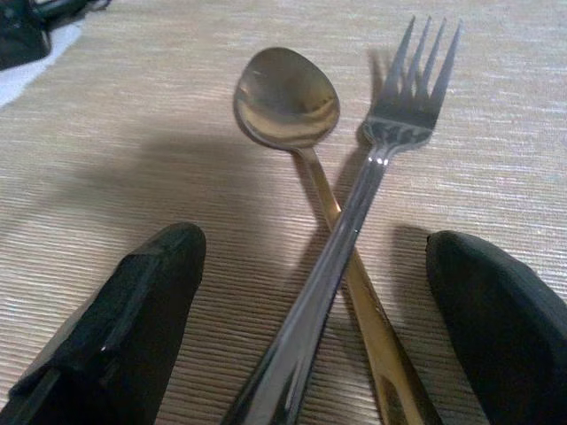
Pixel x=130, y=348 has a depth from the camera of 60 mm.
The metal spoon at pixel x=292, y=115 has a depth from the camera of 146 mm.
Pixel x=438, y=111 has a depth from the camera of 141 mm.
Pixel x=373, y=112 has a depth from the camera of 140 mm.
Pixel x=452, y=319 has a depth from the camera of 84 mm.
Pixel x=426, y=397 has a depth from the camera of 82 mm.
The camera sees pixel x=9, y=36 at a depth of 199 mm.
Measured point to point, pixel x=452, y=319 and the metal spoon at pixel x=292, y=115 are 97 mm apart.
